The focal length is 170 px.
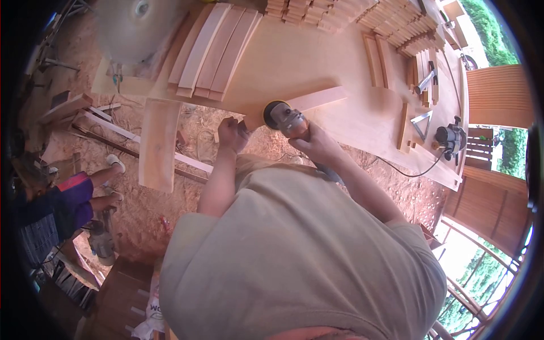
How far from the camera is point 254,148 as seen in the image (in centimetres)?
135.1

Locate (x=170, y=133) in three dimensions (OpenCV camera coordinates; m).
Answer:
(-0.341, -0.110, 0.501)

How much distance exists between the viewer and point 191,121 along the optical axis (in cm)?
120.0

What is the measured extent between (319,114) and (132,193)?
5.218 ft

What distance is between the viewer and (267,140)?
1.323 m

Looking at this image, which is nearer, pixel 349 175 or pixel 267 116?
pixel 349 175

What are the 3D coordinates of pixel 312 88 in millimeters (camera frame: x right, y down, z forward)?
(130, -255, 519)

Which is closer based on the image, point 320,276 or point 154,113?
point 320,276

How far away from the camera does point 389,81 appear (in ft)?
1.728

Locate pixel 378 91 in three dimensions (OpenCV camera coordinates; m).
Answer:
(0.418, -0.292, 0.546)

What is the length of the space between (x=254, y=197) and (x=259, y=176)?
0.330ft

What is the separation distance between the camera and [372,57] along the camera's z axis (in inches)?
19.94

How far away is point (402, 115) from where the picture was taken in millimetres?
582

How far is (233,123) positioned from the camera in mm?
545

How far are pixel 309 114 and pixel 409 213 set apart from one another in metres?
2.184

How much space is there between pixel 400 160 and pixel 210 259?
32.38 inches

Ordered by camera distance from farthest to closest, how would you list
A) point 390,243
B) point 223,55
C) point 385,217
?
1. point 223,55
2. point 385,217
3. point 390,243

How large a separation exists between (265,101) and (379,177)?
4.963 ft

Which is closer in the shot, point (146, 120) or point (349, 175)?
point (349, 175)

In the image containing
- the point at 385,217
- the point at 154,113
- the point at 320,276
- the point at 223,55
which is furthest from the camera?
the point at 154,113

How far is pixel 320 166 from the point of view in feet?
1.624

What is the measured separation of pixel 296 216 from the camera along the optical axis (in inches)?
10.51

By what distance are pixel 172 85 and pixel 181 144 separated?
2.846ft
